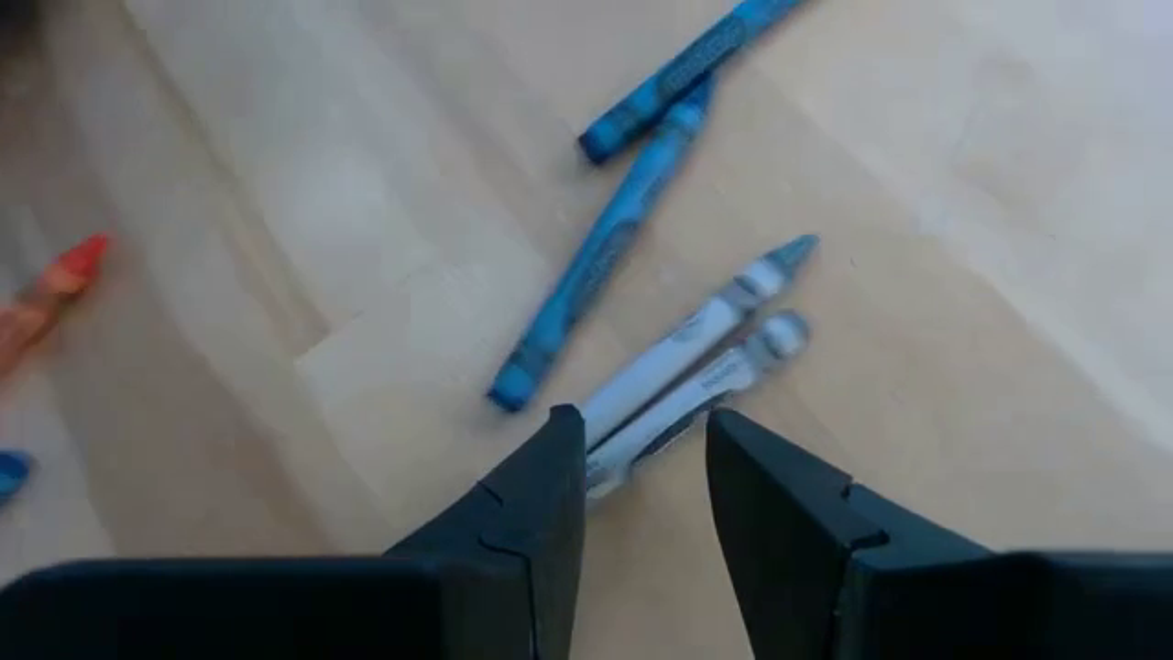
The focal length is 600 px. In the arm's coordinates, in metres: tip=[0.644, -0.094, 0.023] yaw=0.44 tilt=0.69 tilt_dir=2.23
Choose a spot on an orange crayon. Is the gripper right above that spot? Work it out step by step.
Orange crayon: at (30, 318)
Going straight down, the gripper lands at: (660, 438)
Error right in the picture ~ -0.158 m
Error up in the picture ~ 0.032 m
Picture right, in the arm's axes = (cos(yaw), sin(yaw)) = (cos(0.44), sin(0.44)) = (0.905, 0.426)
Picture up, in the arm's axes = (-sin(yaw), cos(yaw)) = (-0.426, 0.905)
Move = error right * picture right + error up * picture up = -0.158 * (0.905, 0.426) + 0.032 * (-0.426, 0.905) = (-0.157, -0.038) m
New position = tip + move = (0.644, -0.094) + (-0.157, -0.038) = (0.487, -0.132) m
Distance to move = sqrt((-0.157)**2 + (-0.038)**2) = 0.162 m
Lined up (within 0.02 m)? 0.162 >= 0.02, so no
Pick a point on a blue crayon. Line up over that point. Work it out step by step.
Blue crayon: at (625, 213)
Going straight down, the gripper lands at: (660, 438)
Error right in the picture ~ -0.006 m
Error up in the picture ~ 0.050 m
Picture right, in the arm's axes = (cos(yaw), sin(yaw)) = (cos(0.44), sin(0.44)) = (0.905, 0.426)
Picture up, in the arm's axes = (-sin(yaw), cos(yaw)) = (-0.426, 0.905)
Move = error right * picture right + error up * picture up = -0.006 * (0.905, 0.426) + 0.050 * (-0.426, 0.905) = (-0.027, 0.043) m
New position = tip + move = (0.644, -0.094) + (-0.027, 0.043) = (0.617, -0.051) m
Distance to move = sqrt((-0.027)**2 + 0.043**2) = 0.051 m
Lined up to begin with (within 0.02 m)? 0.051 >= 0.02, so no
